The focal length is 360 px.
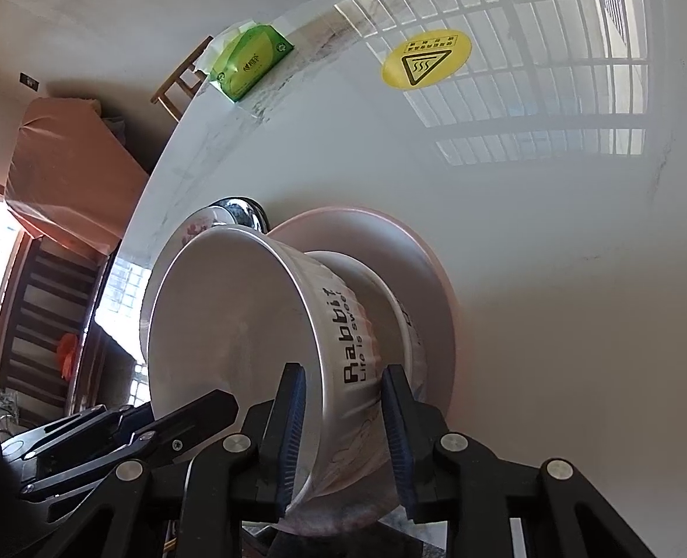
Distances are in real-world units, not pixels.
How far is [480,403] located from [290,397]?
0.382 feet

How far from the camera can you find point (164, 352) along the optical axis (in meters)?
0.156

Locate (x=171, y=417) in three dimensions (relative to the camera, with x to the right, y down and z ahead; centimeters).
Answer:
(-7.2, 5.8, 13.0)

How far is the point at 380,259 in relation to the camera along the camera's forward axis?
0.525ft

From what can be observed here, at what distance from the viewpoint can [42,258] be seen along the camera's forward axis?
197.4cm

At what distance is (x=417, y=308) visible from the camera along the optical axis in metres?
0.144

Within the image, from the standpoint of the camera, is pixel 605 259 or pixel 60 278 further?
pixel 60 278

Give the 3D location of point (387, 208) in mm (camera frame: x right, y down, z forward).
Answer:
(31, -50, 250)

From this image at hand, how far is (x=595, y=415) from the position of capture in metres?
0.132

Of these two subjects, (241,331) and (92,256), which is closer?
(241,331)

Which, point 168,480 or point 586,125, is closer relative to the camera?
point 168,480

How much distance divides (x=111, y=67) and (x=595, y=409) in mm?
2237

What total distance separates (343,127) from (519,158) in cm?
17.2

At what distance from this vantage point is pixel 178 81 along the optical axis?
127.0 centimetres

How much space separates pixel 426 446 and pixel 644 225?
0.567 ft

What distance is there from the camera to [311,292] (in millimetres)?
107

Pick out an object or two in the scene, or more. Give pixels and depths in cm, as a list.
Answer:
- pink bowl [434, 283]: 12.9 cm

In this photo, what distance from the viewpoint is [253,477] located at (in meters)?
0.071
